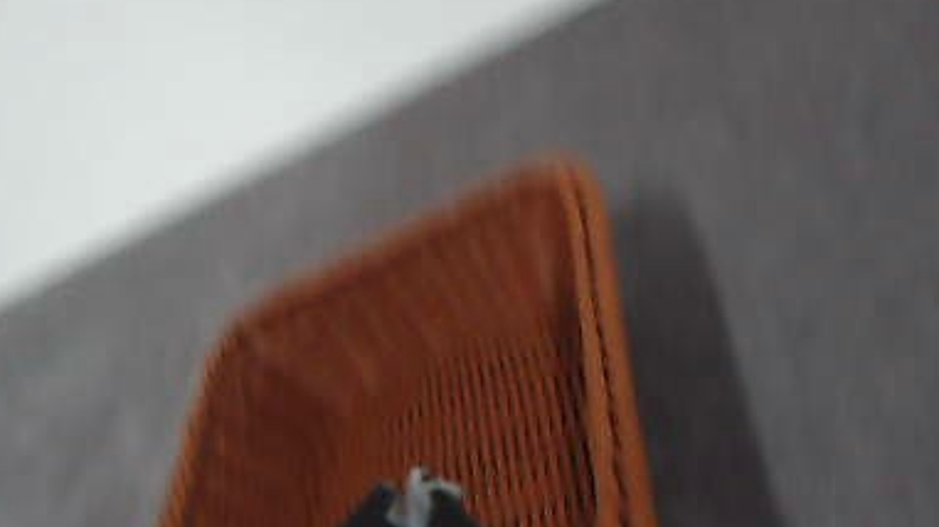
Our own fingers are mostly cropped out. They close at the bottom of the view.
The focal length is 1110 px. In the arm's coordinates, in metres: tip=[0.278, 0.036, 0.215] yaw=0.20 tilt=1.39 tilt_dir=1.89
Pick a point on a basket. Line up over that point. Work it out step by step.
Basket: at (464, 400)
Where the gripper would land: below the image
Offset right in the image ≈ -0.087 m
Offset up in the image ≈ 0.264 m
Image right, in the arm's axes = (cos(yaw), sin(yaw)) = (cos(0.20), sin(0.20)) = (0.980, 0.199)
Image up, in the arm's axes = (-sin(yaw), cos(yaw)) = (-0.199, 0.980)
Move = offset right × image right + offset up × image up = -0.087 × (0.980, 0.199) + 0.264 × (-0.199, 0.980) = (-0.138, 0.241) m
New position = tip + move = (0.278, 0.036) + (-0.138, 0.241) = (0.140, 0.277) m
Length of the move = √((-0.138)² + 0.241²) = 0.278 m
Lined up to begin with (within 0.02 m)? 0.278 ≥ 0.02, so no
